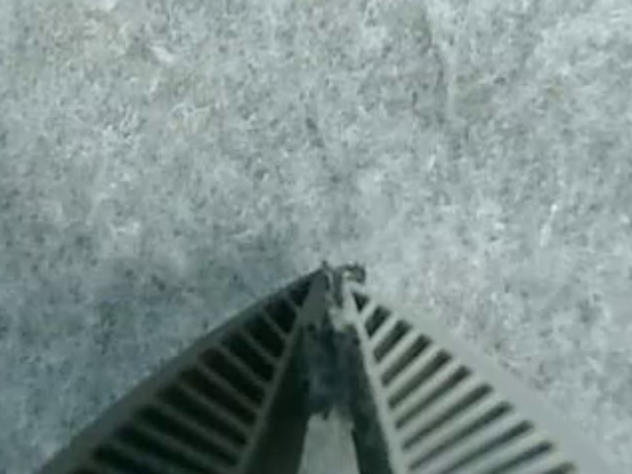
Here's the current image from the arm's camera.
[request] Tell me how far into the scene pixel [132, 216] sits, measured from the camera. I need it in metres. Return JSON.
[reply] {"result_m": 0.150}
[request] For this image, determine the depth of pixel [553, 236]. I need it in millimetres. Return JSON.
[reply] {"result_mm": 137}
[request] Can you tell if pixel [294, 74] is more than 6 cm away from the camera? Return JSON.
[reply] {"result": true}
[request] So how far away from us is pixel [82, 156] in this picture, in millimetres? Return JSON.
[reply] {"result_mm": 152}
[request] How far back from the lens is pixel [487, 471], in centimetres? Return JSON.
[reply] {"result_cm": 9.0}
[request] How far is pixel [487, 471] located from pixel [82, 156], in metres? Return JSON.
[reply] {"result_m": 0.091}
